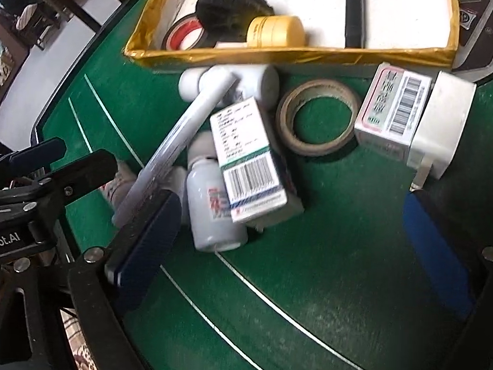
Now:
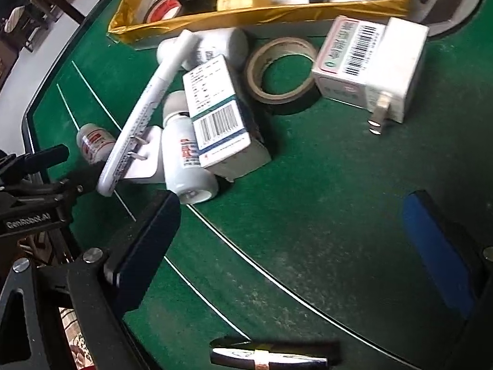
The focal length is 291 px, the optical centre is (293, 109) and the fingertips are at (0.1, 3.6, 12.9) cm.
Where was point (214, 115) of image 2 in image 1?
[246, 167]
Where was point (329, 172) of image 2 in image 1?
[364, 226]
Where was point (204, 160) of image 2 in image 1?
[235, 215]
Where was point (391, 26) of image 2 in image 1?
[439, 82]
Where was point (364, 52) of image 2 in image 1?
[409, 109]
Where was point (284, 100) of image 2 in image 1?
[320, 151]
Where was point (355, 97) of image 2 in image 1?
[396, 153]
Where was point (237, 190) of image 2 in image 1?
[267, 241]
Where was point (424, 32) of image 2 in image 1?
[472, 90]
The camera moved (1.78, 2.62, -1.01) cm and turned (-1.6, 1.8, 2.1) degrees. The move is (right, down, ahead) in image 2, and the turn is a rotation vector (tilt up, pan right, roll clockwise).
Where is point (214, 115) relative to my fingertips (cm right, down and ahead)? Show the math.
Match in image 1: (246, 167)
Lens distortion: small
Without the rotation = (246, 167) rotated by (1.6, -1.8, -2.1) degrees = (239, 161)
Parallax in y = 161 - 115 = 46 px
Pixels from centre = 161 - 109 = 52 px
Depth = (focal length * move down - pixels from centre * move ahead) / parallax = (291 * 2.62 - 52 * (-1.01)) / 46 = (762.42 - (-52.52)) / 46 = 814.94 / 46 = 17.7 cm
Right of the camera = (x - centre x) * depth / focal length = (214 - 293) * 17.7 / 291 = -4.8 cm
Down from the camera = (y - centre y) * depth / focal length = (115 - 109) * 17.7 / 291 = 0.4 cm
Offset = (right, down, depth) - fingertips = (-4.8, 0.4, 17.7) - (0.1, 3.6, 12.9) = (-4.9, -3.2, 4.8) cm
Would the fingertips close on that exact spot? no
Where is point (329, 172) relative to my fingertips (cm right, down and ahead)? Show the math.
Match in image 1: (364, 226)
Lens distortion: too large to triangulate
Estimated depth: about 17.5 cm
Right of the camera = (x - centre x) * depth / focal length = (329 - 293) * 17.5 / 291 = 2.2 cm
Down from the camera = (y - centre y) * depth / focal length = (172 - 109) * 17.5 / 291 = 3.8 cm
Offset = (right, down, depth) - fingertips = (2.2, 3.8, 17.5) - (0.1, 3.6, 12.9) = (2.1, 0.2, 4.6) cm
Would the fingertips close on that exact spot? no
